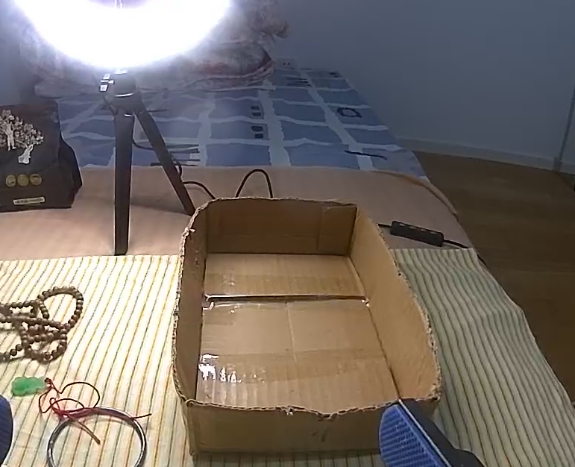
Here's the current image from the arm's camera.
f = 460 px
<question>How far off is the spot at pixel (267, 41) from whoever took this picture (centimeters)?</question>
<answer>That's 118.2 cm.</answer>
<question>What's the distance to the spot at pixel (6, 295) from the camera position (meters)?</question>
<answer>It's about 0.392 m away.</answer>
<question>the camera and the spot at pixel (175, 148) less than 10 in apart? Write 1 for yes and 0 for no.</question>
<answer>0</answer>
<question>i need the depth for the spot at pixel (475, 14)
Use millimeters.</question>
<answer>Approximately 1609 mm.</answer>
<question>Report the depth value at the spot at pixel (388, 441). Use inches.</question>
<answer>Looks like 4.1 in.</answer>
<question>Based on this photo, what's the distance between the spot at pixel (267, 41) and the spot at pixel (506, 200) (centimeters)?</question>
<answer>The distance is about 101.4 cm.</answer>
